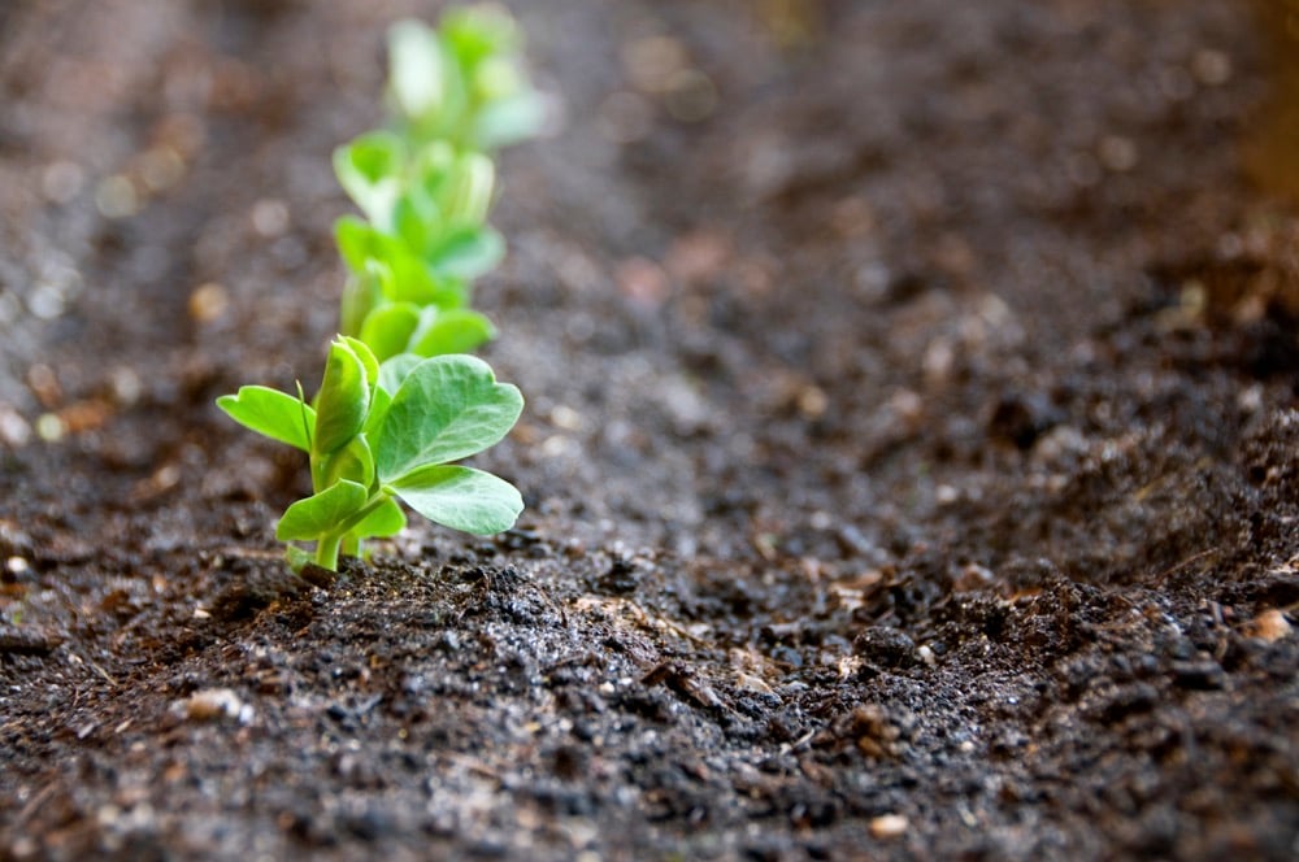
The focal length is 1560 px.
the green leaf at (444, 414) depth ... 9.1 inches
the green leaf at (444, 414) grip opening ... 0.6 inches
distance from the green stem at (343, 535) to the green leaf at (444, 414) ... 1.1 inches
